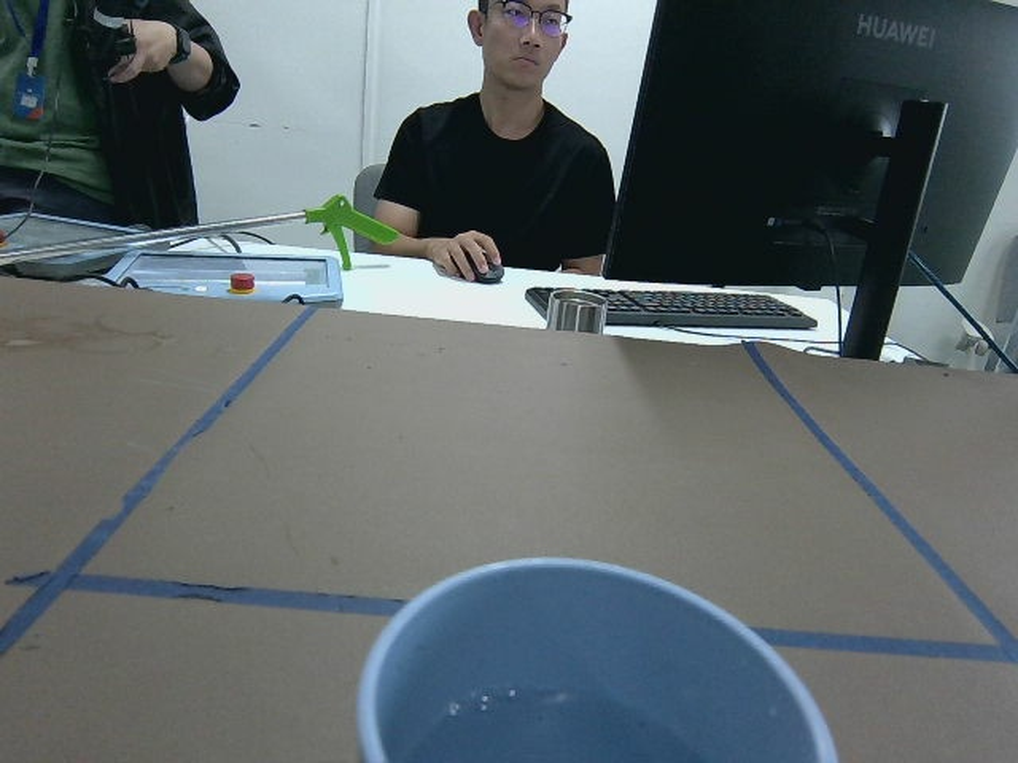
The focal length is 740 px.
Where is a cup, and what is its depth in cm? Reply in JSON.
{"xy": [563, 660], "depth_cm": 16.3}
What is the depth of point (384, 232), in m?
1.233
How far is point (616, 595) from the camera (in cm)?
15.8
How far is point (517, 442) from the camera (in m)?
0.455
